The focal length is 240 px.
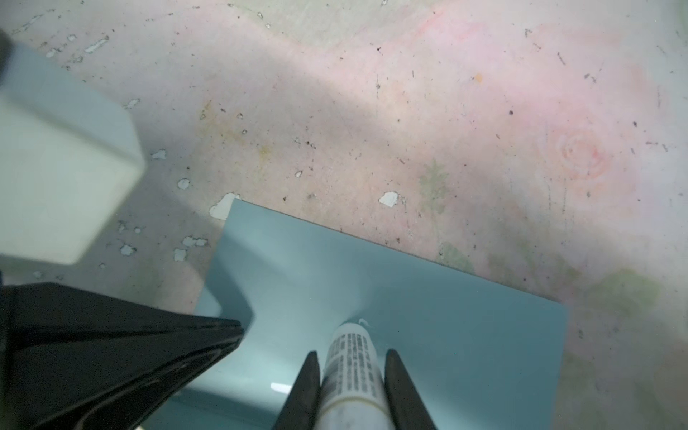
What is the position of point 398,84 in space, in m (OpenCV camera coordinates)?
(0.034, -0.091, 0.167)

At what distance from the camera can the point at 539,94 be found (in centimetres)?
17.4

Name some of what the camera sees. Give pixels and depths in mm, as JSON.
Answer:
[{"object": "glue stick", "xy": [348, 372], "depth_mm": 79}]

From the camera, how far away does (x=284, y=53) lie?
16.4 cm

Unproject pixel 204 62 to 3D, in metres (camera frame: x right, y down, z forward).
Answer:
(-0.096, -0.100, 0.159)

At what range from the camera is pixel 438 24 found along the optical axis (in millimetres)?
175

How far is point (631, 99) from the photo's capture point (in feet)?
0.587

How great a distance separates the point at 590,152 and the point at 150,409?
29.0 cm

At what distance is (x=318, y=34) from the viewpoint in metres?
0.168

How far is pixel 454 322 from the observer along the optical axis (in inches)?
5.81

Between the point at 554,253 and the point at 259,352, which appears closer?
the point at 259,352

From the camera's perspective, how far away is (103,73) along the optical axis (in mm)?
154

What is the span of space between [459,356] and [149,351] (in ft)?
0.500

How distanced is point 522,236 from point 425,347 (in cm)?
9.4

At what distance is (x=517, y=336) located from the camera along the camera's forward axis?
0.149m

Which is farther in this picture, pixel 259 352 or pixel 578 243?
pixel 578 243

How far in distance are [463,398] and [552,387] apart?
0.189 ft
